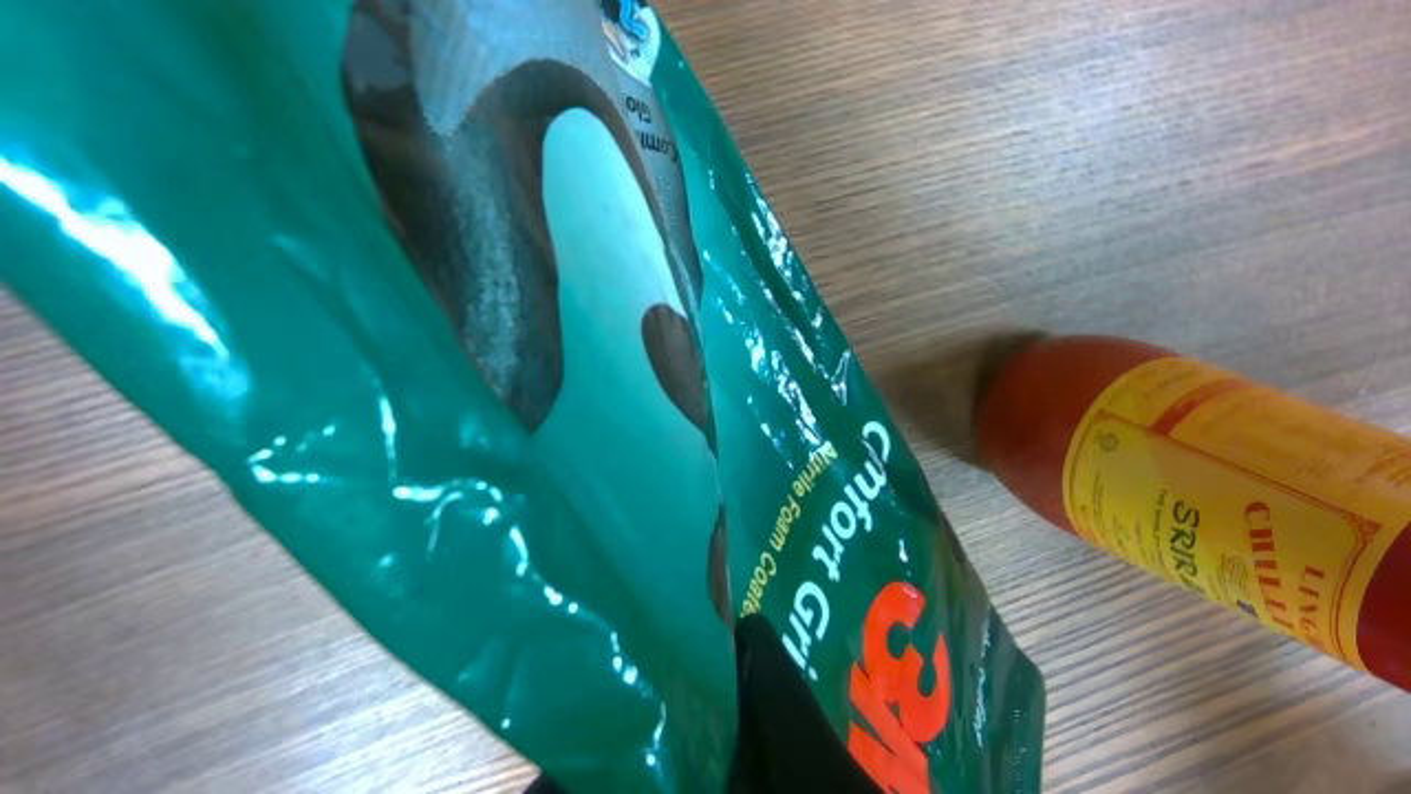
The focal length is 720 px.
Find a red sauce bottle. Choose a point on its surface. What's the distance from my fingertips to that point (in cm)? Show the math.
Where the fingertips would meet: pixel (700, 651), depth ≈ 9.5 cm
Red sauce bottle: pixel (1226, 484), depth ≈ 15.9 cm
Forward = object depth − fingertip depth = 15.9 − 9.5 = 6.4 cm
Right of the fingertips ≈ 11.7 cm
Down from the fingertips ≈ -1.5 cm
Total distance = √(forward² + right² + down²) = √(6.4² + 11.7² + (-1.5)²) = 13.4 cm
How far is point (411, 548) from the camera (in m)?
0.060
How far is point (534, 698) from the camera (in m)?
0.063
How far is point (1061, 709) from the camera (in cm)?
29.3
